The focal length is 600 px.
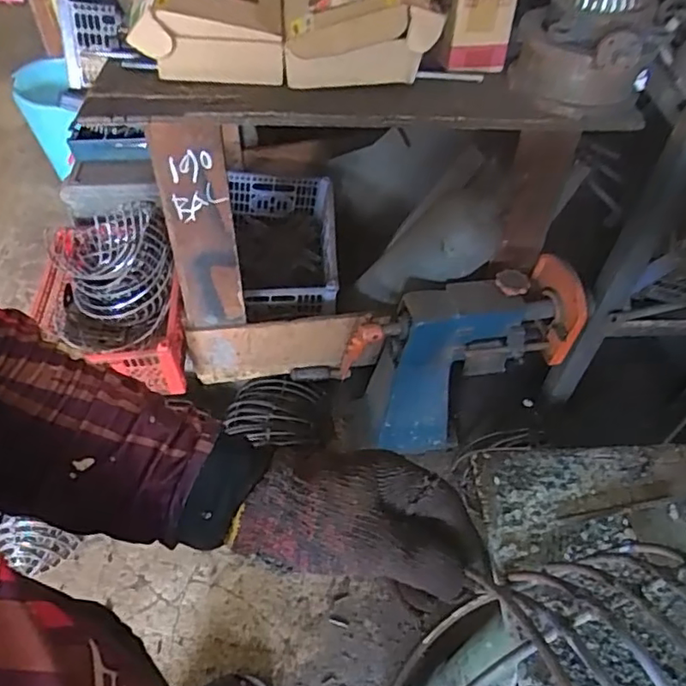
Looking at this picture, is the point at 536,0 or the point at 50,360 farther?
the point at 536,0

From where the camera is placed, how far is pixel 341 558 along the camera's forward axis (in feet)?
1.085

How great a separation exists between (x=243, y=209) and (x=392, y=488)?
1423mm

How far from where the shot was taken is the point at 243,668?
3.683 ft

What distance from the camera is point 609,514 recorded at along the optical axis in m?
0.390

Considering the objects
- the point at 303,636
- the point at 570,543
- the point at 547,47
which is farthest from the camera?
the point at 303,636

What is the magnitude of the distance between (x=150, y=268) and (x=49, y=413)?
1073 mm

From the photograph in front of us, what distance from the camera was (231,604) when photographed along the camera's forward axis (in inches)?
46.95

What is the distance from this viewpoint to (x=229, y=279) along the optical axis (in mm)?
1214

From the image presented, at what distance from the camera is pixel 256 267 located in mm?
1618

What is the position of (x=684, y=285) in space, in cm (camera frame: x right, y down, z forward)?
(66.7, -11.1, 116.6)

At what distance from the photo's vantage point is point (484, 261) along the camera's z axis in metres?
1.162

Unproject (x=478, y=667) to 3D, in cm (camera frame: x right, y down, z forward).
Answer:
(13.2, 31.4, 58.0)

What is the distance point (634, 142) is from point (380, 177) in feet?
2.231

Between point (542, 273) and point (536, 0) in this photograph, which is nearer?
point (536, 0)

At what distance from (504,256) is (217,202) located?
0.611 metres

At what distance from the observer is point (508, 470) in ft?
1.326

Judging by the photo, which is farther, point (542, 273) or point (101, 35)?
point (101, 35)

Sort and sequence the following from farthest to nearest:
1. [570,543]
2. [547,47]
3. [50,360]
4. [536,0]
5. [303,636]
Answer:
[303,636] → [536,0] → [547,47] → [570,543] → [50,360]

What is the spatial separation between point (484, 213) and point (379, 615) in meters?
0.802

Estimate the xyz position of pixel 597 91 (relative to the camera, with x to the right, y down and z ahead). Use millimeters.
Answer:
(397, -393, 933)

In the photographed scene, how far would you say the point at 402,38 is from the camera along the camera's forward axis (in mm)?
918

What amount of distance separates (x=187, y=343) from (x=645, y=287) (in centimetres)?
95.3
